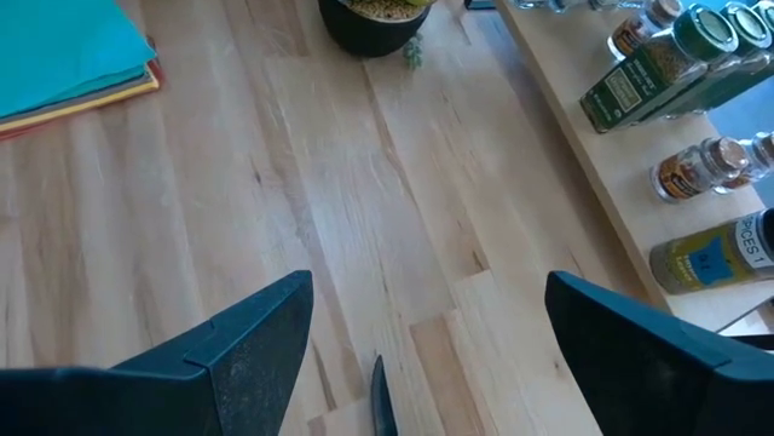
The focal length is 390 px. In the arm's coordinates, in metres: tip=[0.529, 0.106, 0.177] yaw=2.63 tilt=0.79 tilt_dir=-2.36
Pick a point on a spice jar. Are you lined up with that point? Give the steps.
Spice jar: at (708, 164)
Going straight down, the gripper lands at: (337, 341)
Offset right in the picture ≈ 0.286 m
Offset up in the picture ≈ 0.141 m
Picture right, in the arm's axes = (cos(yaw), sin(yaw)) = (cos(2.63), sin(2.63)) = (-0.872, 0.490)
Picture up, in the arm's axes = (-sin(yaw), cos(yaw)) = (-0.490, -0.872)
Move = offset right * picture right + offset up * picture up = 0.286 * (-0.872, 0.490) + 0.141 * (-0.490, -0.872) = (-0.318, 0.017) m
Goal = tip + move = (0.529, 0.106) + (-0.318, 0.017) = (0.211, 0.123) m
Length of the move = sqrt((-0.318)^2 + 0.017^2) = 0.318 m
Lined up (within 0.02 m)? 0.318 >= 0.02, so no
